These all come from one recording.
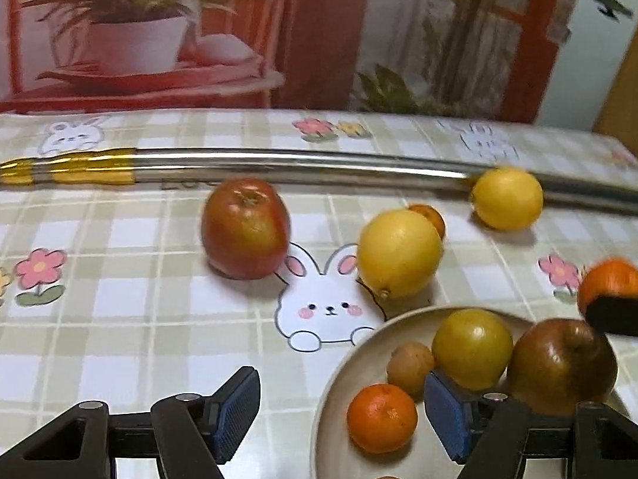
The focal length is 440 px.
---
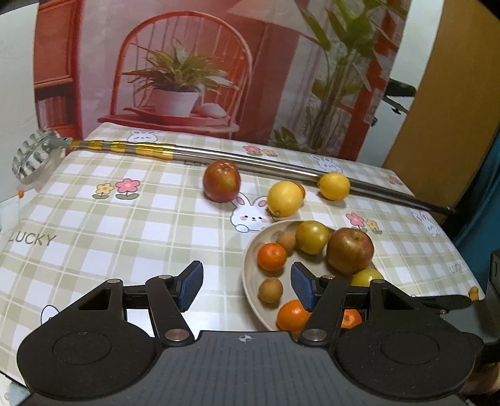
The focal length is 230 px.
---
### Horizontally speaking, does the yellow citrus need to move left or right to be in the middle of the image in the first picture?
Left.

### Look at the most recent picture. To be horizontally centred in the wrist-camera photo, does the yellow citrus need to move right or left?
Left.

